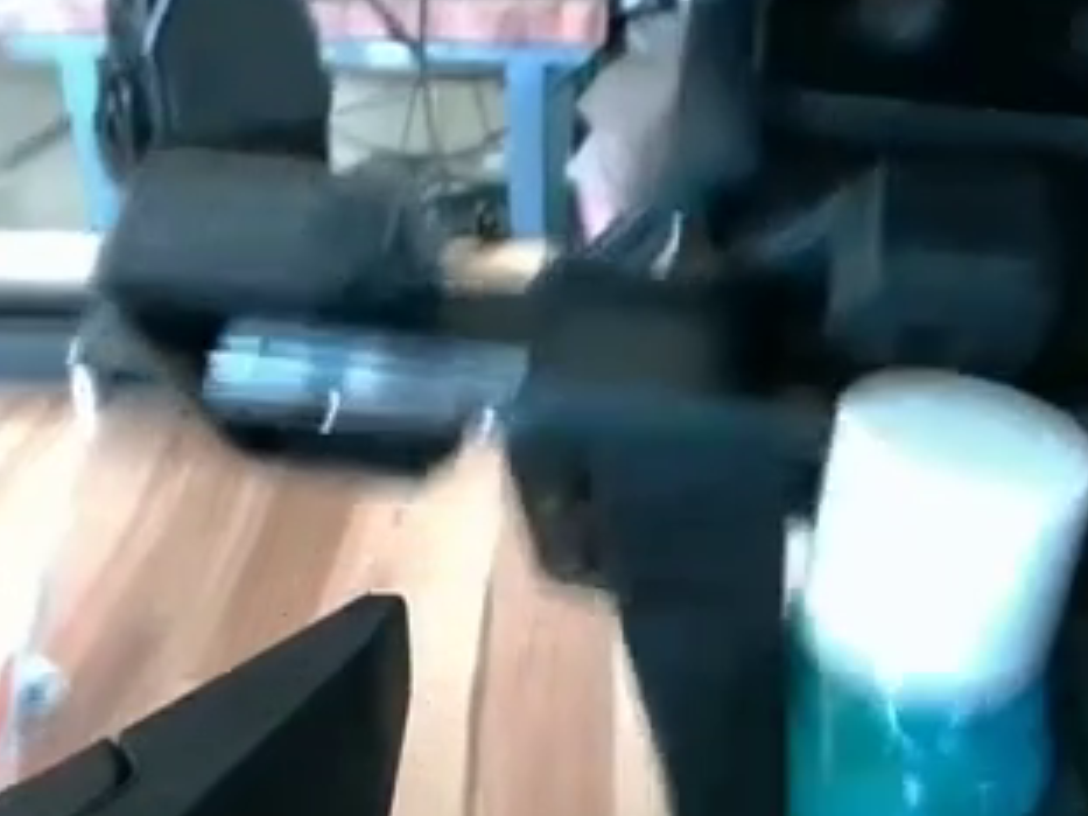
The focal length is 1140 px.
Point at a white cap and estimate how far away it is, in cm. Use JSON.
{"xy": [949, 544], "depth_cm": 9.6}
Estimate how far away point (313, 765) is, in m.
0.082
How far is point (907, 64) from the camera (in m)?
0.105
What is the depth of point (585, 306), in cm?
12.2
